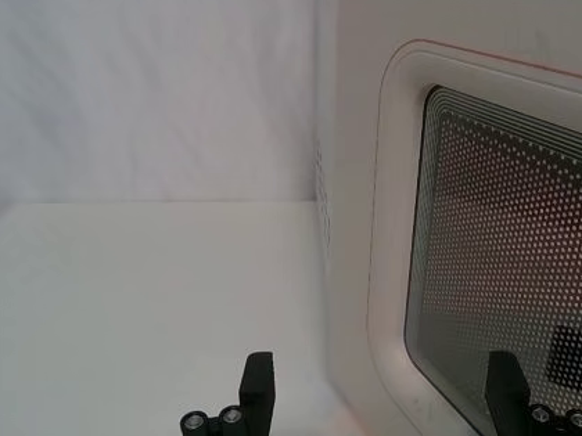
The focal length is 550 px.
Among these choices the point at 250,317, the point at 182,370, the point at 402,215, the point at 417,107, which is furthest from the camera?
the point at 250,317

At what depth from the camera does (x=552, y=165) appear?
0.151 m

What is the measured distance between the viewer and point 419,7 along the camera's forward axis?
0.610ft

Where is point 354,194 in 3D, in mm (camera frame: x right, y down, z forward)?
(30, -11, 255)

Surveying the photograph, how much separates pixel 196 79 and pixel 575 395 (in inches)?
17.38

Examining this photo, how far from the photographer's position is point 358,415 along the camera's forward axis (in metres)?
0.317

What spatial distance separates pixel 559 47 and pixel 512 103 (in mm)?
26

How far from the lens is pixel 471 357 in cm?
20.9

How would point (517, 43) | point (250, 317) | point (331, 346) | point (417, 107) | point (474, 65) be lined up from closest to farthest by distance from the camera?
point (517, 43)
point (474, 65)
point (417, 107)
point (331, 346)
point (250, 317)

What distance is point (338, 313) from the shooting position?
11.54 inches

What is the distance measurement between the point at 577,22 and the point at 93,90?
0.485 metres

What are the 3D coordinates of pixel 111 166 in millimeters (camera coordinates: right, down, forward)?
(-178, -52, 568)

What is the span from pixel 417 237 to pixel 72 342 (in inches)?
10.55

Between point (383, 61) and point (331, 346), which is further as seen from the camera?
point (331, 346)

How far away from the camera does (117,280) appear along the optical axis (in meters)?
0.456

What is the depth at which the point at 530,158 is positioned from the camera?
15.9 centimetres

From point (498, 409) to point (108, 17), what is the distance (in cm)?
46.9

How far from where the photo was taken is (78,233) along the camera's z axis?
52.3cm

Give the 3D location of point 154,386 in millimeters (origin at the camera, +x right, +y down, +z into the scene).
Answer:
(-82, 103, 353)

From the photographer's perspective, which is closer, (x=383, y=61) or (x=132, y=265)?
(x=383, y=61)

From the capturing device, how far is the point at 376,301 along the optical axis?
267 mm

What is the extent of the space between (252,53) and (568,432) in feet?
1.435

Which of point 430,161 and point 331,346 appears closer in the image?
point 430,161
